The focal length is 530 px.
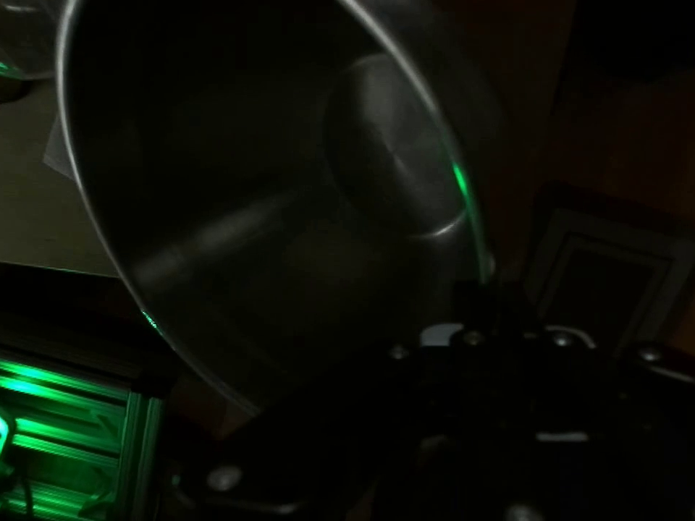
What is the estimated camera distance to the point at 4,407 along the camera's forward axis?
0.611m

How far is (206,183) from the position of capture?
0.259 meters

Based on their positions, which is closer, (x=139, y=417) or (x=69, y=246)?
(x=69, y=246)

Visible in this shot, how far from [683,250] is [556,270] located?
13.16 inches

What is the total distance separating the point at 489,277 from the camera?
5.86 inches

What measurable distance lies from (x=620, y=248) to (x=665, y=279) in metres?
0.158

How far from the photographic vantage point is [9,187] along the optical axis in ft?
1.580

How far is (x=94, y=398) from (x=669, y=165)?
53.16 inches

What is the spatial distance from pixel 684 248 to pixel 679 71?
464 millimetres

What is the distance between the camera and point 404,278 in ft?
0.846

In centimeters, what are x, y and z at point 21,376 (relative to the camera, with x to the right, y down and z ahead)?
(-34.4, 12.3, 59.3)

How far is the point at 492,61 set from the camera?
1.327ft

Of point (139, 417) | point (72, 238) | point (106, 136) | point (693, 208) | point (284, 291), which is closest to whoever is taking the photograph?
point (106, 136)

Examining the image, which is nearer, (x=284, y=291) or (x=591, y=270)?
(x=284, y=291)

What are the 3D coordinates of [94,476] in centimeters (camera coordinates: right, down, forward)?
(-29.2, 25.1, 64.2)

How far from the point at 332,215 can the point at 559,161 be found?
1.206 metres

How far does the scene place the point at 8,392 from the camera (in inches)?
23.80

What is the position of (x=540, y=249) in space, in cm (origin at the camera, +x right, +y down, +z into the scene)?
(52.6, -3.1, 140.9)

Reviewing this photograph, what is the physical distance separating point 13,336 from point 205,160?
480 millimetres

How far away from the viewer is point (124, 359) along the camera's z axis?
0.620 metres

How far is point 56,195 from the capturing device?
480 mm

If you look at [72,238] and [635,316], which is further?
[635,316]

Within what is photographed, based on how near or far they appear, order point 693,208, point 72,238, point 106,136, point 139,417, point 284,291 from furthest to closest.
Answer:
point 693,208 → point 139,417 → point 72,238 → point 284,291 → point 106,136
